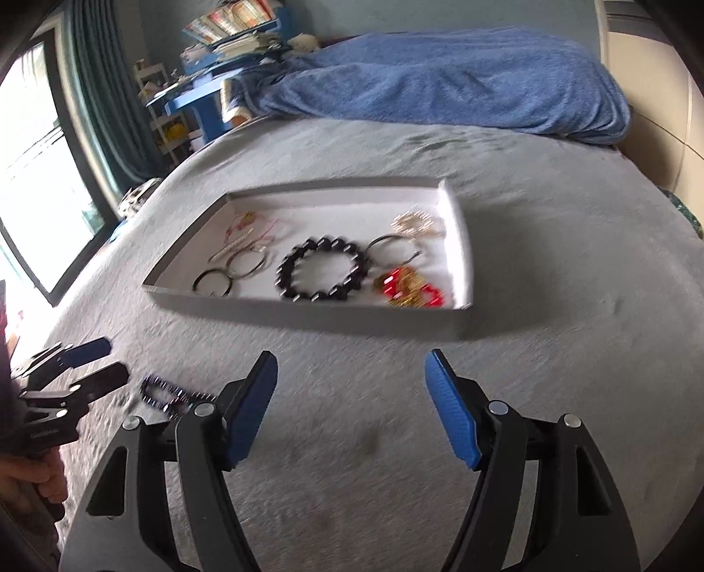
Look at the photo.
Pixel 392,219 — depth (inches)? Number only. 11.1
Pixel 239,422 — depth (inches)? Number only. 2.8
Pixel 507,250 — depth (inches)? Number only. 9.0
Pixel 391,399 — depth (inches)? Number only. 6.1
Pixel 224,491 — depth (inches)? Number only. 1.8
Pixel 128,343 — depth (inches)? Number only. 8.5
